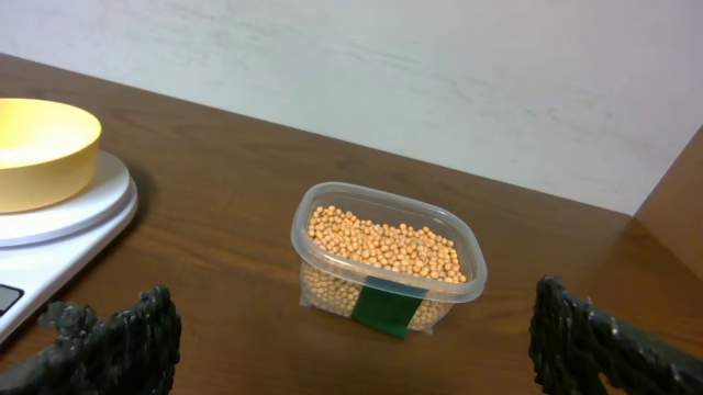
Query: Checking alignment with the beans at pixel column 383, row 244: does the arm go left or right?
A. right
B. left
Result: A
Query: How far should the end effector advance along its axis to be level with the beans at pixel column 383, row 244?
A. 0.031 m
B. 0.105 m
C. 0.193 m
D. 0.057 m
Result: C
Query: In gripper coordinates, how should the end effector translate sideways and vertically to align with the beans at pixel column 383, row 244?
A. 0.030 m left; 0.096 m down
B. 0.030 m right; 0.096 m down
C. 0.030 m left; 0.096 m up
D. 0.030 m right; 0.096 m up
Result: B
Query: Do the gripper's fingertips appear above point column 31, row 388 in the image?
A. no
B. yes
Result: B
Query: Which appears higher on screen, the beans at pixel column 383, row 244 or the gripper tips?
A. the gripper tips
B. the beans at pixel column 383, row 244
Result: B
